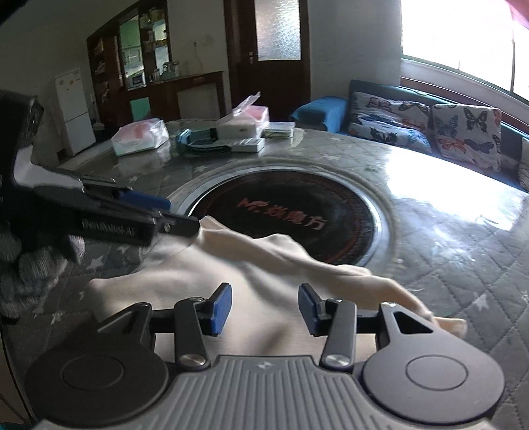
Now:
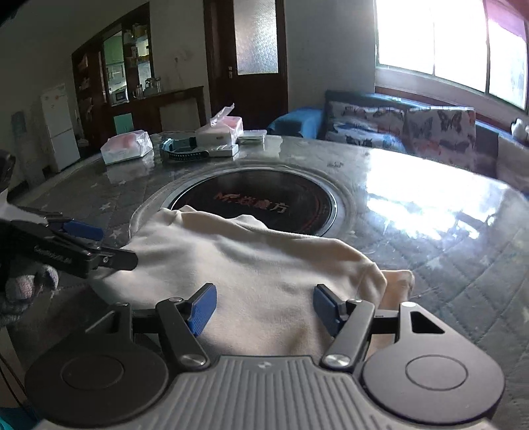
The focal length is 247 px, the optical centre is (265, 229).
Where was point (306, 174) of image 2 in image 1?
[342, 179]
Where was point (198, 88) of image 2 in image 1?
[218, 73]
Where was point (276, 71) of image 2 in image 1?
[298, 58]
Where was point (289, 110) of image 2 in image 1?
[312, 98]
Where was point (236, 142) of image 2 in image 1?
[262, 136]
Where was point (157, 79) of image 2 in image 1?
[175, 64]
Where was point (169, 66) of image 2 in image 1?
[188, 50]
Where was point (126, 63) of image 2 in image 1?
[142, 47]
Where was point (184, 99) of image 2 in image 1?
[203, 84]
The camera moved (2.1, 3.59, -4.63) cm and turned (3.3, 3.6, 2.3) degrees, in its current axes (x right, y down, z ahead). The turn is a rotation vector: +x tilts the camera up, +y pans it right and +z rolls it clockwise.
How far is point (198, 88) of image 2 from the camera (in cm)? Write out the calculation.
In image 1: (218, 73)
Lens distortion: too large to triangulate
Depth ~ 223.3 cm
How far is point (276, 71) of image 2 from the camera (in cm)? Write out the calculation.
In image 1: (298, 58)
Lens distortion: too large to triangulate
Depth ~ 217.6 cm
